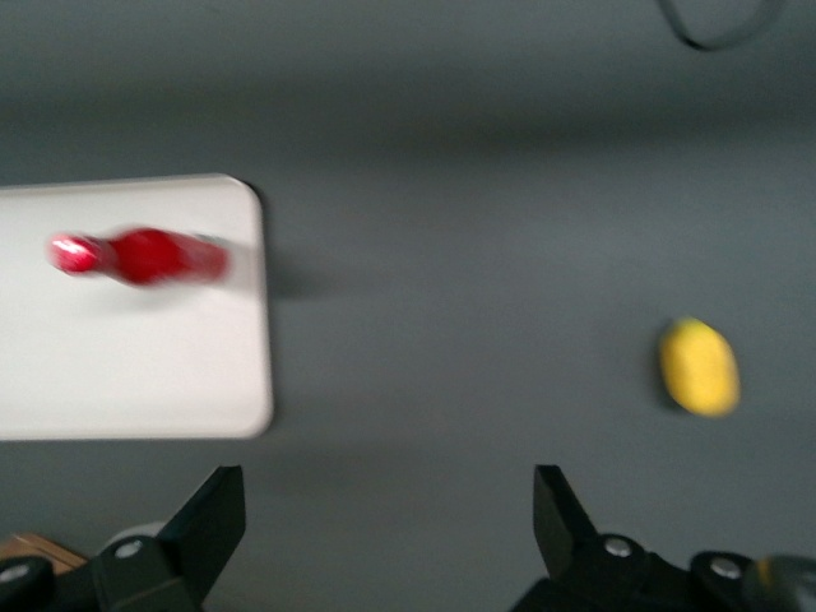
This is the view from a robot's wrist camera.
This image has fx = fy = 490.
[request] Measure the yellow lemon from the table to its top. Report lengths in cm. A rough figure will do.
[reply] 5 cm
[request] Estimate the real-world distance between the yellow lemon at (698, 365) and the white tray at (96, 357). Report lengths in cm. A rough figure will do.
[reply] 59 cm
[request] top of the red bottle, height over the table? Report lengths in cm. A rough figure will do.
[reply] 21 cm
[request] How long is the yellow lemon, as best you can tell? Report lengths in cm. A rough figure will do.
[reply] 9 cm
